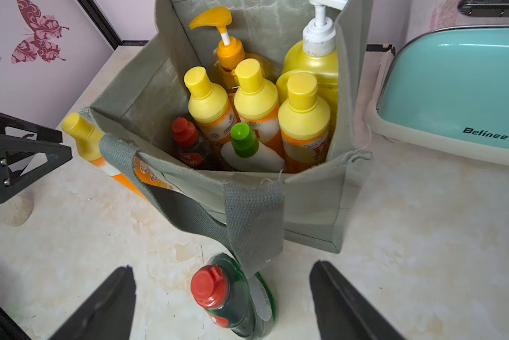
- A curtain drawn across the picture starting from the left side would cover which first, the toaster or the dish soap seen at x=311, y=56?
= the dish soap
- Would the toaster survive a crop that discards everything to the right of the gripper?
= no
